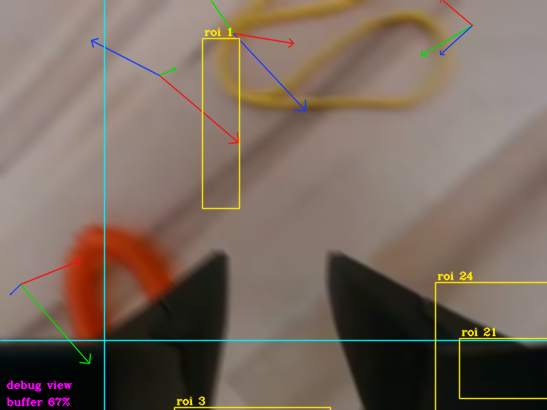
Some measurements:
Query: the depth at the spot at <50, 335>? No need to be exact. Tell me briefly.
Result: Its depth is about 140 mm.
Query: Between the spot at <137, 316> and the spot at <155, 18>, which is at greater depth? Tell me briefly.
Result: The farther one is the spot at <155, 18>.
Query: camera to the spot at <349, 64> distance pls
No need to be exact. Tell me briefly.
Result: About 133 mm.
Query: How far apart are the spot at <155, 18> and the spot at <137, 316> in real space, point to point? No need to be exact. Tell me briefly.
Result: Roughly 118 mm.
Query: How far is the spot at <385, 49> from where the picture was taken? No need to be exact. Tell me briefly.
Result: Roughly 132 mm.
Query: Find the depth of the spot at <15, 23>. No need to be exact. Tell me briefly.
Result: Roughly 143 mm.
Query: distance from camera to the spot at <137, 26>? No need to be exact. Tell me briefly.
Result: 139 mm, roughly.
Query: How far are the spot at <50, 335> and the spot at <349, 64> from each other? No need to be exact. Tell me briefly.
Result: Estimated: 154 mm.
